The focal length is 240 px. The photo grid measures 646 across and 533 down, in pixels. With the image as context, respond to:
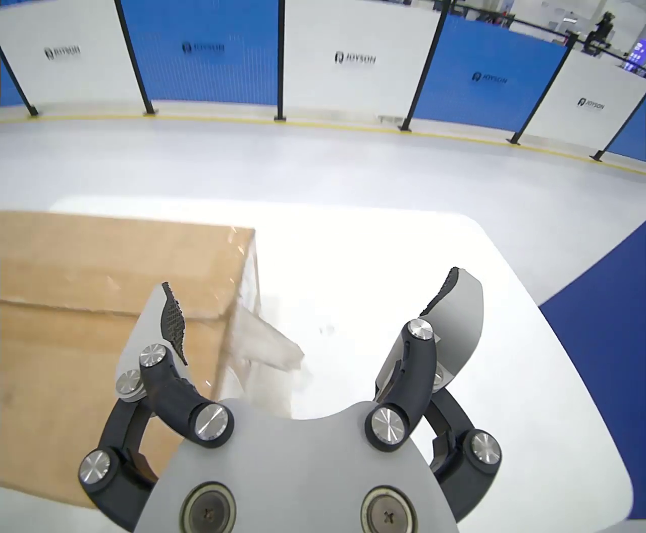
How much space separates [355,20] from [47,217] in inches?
113.64

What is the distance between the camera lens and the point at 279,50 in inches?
87.17

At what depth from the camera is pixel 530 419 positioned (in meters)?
0.310

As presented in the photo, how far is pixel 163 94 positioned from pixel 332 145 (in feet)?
6.093

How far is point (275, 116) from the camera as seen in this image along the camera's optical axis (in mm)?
2655

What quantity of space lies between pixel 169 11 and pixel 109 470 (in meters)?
3.191

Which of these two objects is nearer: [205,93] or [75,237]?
[75,237]

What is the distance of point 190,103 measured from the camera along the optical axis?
2520 mm

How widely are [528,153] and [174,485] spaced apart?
4124mm

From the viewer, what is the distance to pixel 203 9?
1.946 metres

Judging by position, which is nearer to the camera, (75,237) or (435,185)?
(75,237)

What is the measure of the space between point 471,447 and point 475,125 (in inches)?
143.97

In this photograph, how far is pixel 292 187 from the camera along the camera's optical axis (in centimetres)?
184.3

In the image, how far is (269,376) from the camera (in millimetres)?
327

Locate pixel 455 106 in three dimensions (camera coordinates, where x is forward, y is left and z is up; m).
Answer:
(2.604, -1.576, 1.750)

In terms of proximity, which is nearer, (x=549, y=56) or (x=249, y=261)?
(x=249, y=261)

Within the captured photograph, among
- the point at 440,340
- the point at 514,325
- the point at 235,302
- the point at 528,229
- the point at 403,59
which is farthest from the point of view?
the point at 403,59

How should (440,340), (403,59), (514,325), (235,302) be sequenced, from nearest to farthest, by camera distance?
(440,340)
(235,302)
(514,325)
(403,59)

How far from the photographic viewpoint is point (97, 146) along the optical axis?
1977 mm

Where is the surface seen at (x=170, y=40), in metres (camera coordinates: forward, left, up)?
(2.098, 1.355, 2.071)

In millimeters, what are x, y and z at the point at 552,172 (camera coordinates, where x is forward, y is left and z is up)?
(2587, -2721, 1027)

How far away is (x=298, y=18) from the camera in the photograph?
2.044m

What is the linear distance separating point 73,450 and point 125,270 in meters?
0.141
